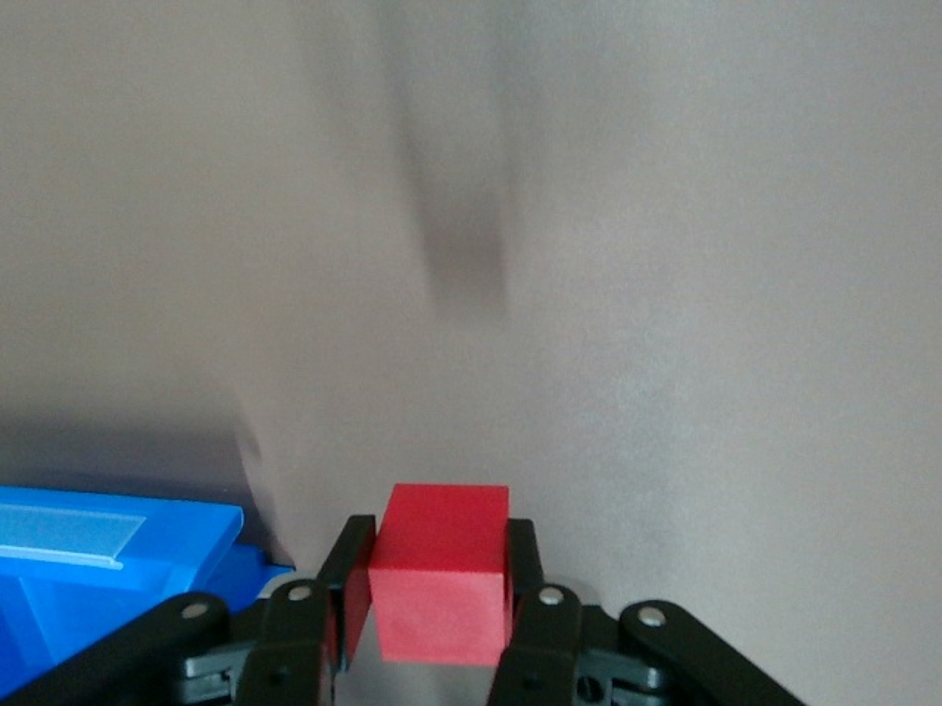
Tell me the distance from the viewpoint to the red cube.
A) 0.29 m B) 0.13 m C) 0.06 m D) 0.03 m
B
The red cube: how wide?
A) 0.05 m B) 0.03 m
B
